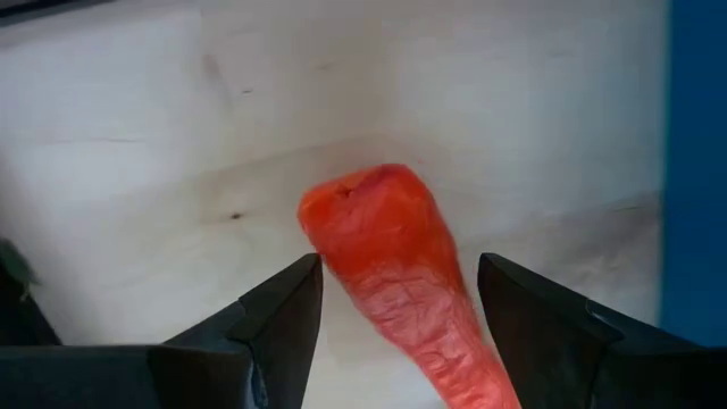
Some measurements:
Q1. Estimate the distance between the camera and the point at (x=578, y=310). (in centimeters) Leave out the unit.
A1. 7.0

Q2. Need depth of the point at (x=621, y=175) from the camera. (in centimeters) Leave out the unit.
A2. 12.7

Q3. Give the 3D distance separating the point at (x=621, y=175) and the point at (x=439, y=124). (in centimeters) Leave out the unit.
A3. 6.9

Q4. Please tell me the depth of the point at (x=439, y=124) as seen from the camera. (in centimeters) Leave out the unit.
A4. 11.4

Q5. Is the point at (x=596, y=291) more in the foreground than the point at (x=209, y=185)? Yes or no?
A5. no

